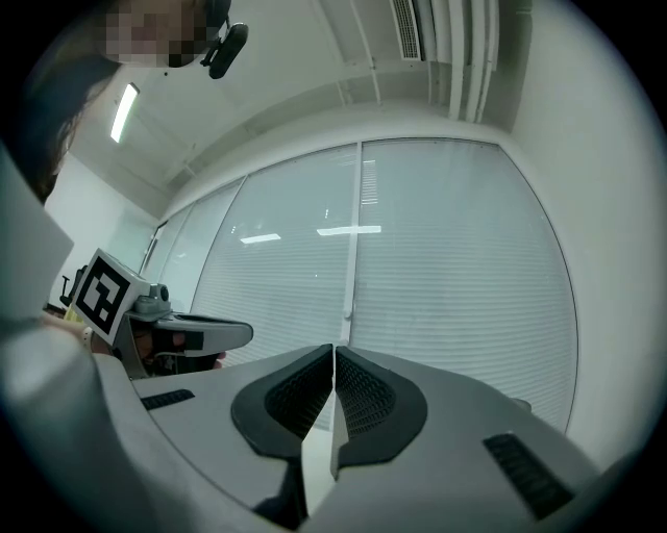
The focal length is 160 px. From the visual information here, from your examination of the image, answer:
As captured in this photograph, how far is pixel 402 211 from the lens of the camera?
2.147 ft

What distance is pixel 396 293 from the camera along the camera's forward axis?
1.768 ft

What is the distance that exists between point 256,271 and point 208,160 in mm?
2846

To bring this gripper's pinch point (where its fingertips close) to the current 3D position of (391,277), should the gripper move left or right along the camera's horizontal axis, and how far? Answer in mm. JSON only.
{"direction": "right", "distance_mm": 218}

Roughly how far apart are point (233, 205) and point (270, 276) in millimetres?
847

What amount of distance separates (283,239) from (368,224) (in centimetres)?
43.2

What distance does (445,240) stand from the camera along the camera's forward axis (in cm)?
54.7

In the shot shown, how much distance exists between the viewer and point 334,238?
704 mm

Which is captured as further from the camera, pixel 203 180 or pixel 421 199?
pixel 203 180

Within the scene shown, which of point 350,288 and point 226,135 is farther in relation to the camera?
point 226,135

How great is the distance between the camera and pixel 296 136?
4.210 feet

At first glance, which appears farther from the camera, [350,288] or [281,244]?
[281,244]

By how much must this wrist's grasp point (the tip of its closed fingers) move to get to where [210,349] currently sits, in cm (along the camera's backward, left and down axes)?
(-1.7, 11.8, 2.9)

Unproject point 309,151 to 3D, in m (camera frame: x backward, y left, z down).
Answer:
(-1.062, 0.199, -0.907)

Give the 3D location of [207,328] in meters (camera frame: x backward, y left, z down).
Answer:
(-0.124, 0.123, 0.059)

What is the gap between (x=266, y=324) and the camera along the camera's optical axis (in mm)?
643

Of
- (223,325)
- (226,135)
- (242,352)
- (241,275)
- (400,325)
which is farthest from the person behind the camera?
(226,135)

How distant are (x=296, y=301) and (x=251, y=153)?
187.4cm

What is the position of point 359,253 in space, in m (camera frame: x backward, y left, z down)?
(-0.642, -0.101, -0.057)

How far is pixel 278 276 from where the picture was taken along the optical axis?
2.353ft

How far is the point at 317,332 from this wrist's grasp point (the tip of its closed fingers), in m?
0.501

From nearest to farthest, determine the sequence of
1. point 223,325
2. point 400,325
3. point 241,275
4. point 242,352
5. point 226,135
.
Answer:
point 223,325, point 400,325, point 242,352, point 241,275, point 226,135

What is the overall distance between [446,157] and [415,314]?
920 millimetres

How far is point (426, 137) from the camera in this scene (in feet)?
2.628

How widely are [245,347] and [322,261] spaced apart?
0.536 meters

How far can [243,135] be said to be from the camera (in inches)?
67.60

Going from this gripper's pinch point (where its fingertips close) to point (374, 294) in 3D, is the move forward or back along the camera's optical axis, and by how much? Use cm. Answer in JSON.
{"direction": "forward", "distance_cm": 45.6}
